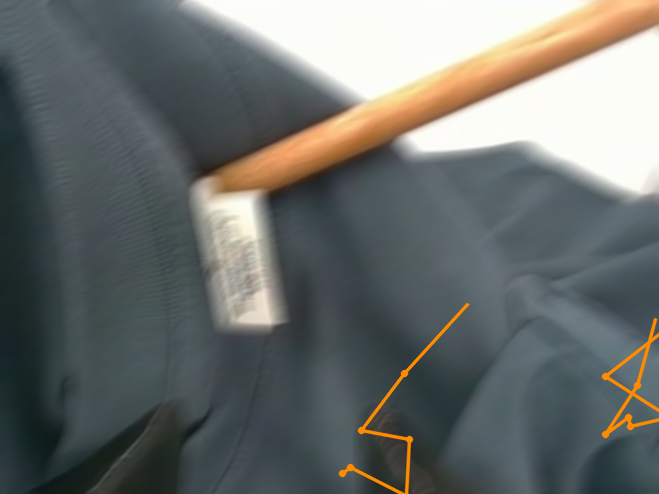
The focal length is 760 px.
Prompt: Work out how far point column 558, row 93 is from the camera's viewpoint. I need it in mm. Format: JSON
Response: {"estimate_mm": 456}

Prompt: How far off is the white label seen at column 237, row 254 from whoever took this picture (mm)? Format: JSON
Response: {"estimate_mm": 156}

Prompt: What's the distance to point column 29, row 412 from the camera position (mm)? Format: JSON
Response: {"estimate_mm": 149}

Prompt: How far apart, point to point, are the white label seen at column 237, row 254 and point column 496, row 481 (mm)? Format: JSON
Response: {"estimate_mm": 78}

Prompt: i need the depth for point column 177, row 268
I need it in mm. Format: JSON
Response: {"estimate_mm": 151}

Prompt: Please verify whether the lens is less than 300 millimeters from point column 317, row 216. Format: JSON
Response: {"estimate": true}

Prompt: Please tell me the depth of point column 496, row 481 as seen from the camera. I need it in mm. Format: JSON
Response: {"estimate_mm": 167}

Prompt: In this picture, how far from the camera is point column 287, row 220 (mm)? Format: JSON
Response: {"estimate_mm": 171}

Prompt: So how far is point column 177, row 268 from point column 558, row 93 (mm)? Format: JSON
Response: {"estimate_mm": 358}

